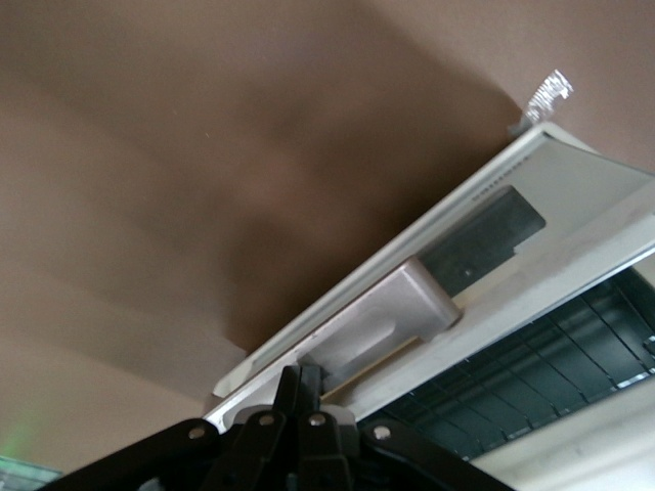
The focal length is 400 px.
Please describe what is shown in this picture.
A black robotic gripper is positioned near the silver handle of a pale appliance-like object with a dark interior containing a wire rack, set against a brownish background.
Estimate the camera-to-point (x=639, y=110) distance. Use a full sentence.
The camera sees point (x=639, y=110) at a depth of 11.0 in.
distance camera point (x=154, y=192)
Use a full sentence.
The z-distance from the camera to point (x=154, y=192) is 11.3 in.
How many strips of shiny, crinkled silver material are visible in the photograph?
One strip.
